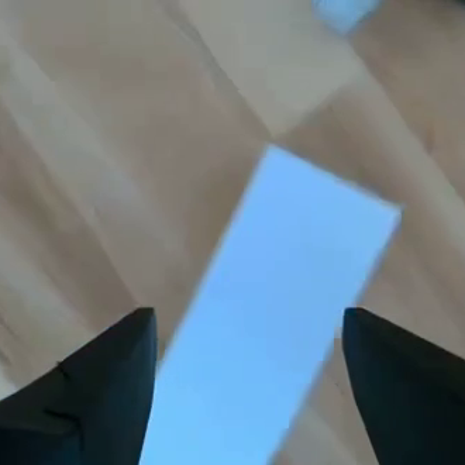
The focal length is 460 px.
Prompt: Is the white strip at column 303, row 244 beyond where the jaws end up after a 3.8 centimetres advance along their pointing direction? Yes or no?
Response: No

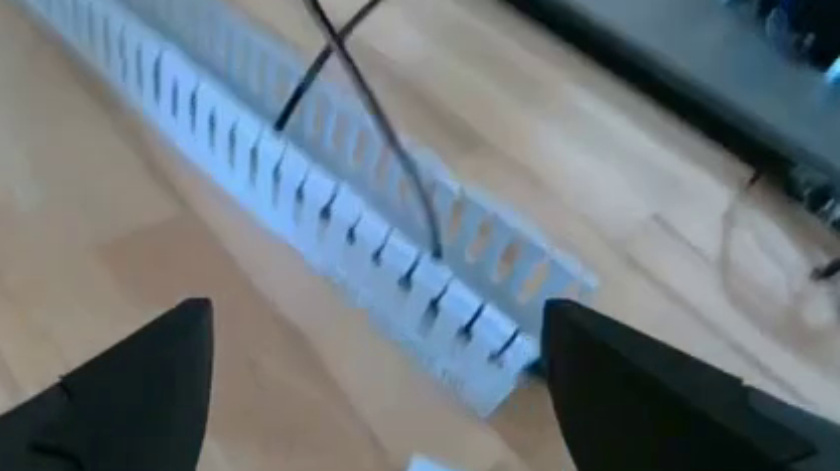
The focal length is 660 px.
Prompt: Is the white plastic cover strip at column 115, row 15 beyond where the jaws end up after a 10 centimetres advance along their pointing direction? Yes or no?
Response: Yes

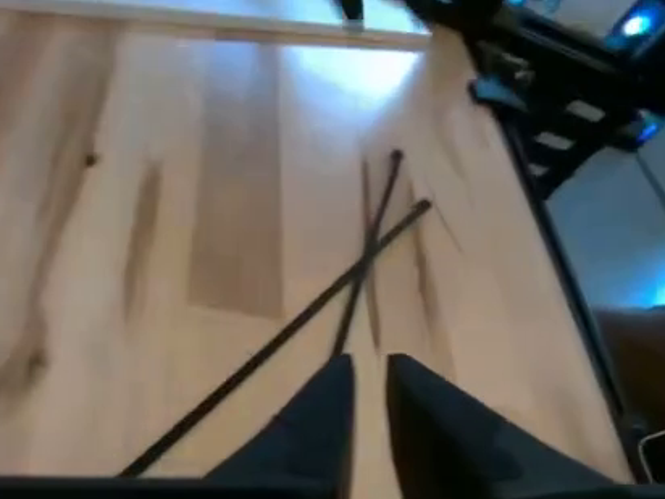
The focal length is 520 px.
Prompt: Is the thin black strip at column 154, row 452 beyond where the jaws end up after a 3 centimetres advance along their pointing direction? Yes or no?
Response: Yes

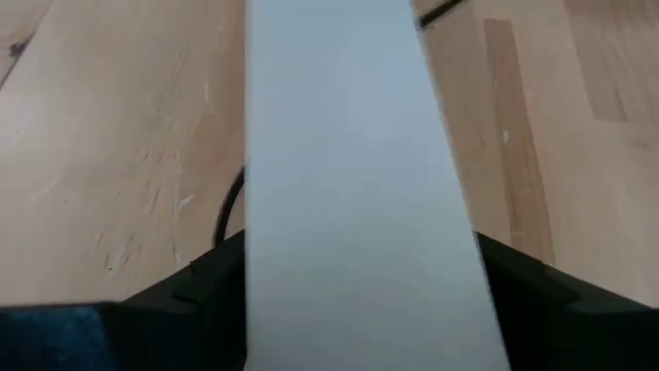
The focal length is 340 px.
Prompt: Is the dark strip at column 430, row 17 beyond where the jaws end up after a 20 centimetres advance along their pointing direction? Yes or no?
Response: No

